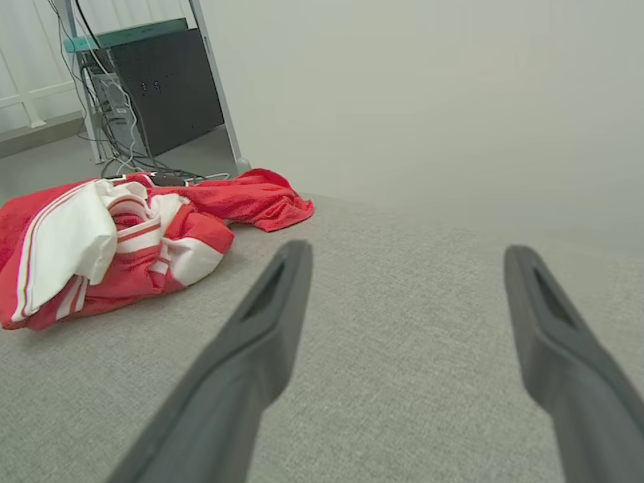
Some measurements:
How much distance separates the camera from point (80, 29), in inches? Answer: Point (80, 29) sits about 71.3 inches away.
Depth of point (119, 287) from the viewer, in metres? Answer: The camera is 0.385 metres from point (119, 287).
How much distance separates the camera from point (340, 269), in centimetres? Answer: About 38.8 centimetres.
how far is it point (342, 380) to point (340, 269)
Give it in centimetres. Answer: approx 12.6 centimetres
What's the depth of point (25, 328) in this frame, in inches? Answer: Point (25, 328) sits about 16.2 inches away.
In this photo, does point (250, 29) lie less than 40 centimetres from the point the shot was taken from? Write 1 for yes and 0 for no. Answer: 0
